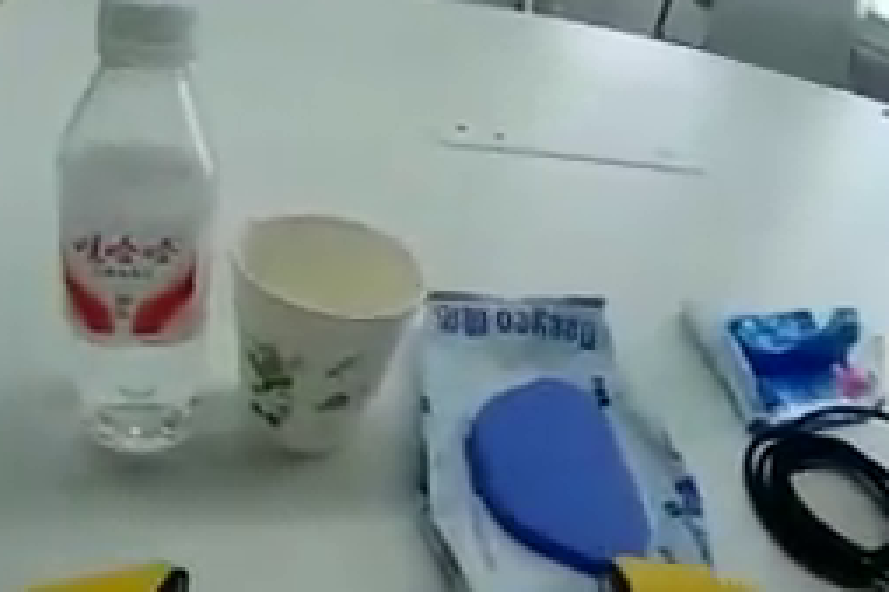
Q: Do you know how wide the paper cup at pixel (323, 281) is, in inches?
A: ~2.4 in
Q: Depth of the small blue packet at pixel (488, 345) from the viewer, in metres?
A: ~0.370 m
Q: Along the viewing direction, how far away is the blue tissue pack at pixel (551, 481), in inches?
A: ~11.7 in
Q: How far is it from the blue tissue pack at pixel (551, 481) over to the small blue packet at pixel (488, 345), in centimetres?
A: ~9.0 cm
